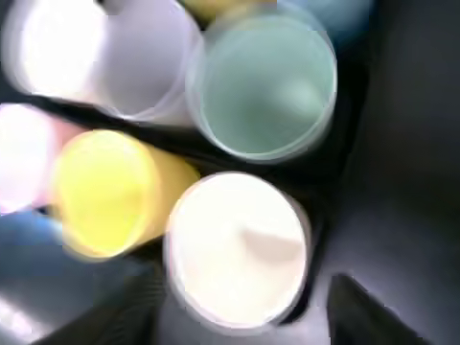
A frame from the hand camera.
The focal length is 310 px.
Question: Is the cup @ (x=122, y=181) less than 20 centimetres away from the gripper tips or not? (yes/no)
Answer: yes

